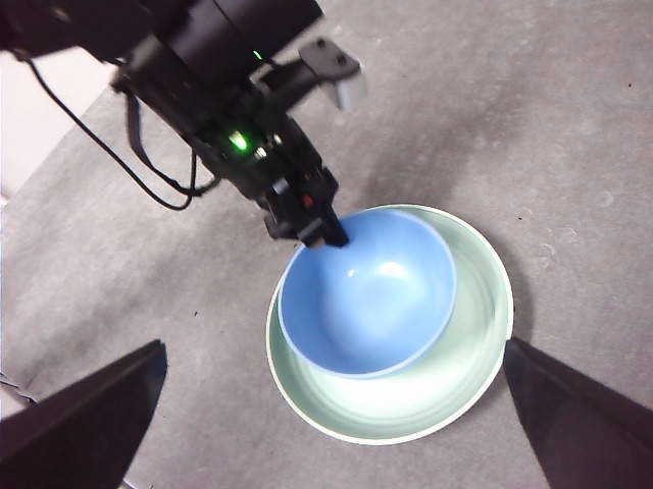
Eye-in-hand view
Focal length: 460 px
Question: Would moving the gripper ahead by 20 in carry its fingertips past the bowl located at x=366, y=295?
A. Yes
B. No
Answer: A

Question: Along the horizontal axis, is the plate located at x=459, y=372 right of the end effector?
A. No
B. Yes
Answer: B

Question: The bowl located at x=366, y=295 won't move. To reach it, does the plate located at x=459, y=372 go up or down in the image?
A. up
B. down
Answer: A

